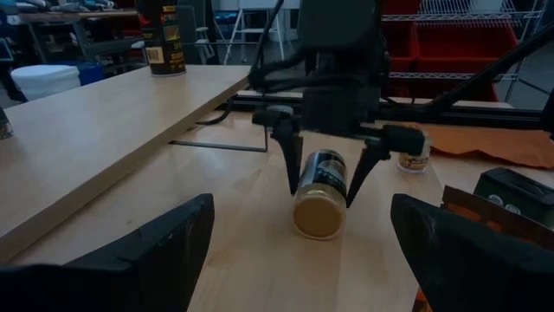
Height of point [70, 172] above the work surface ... 15.3 centimeters
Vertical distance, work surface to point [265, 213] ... 0.0 centimeters
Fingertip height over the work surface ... 16.5 centimeters
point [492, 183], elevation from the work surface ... 7.5 centimeters
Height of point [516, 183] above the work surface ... 8.1 centimeters
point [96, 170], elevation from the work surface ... 15.3 centimeters
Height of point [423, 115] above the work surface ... 0.0 centimeters
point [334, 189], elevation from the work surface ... 5.9 centimeters
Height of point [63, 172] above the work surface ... 15.4 centimeters
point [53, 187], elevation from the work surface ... 15.3 centimeters
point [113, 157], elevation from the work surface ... 15.3 centimeters
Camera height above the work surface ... 23.6 centimeters
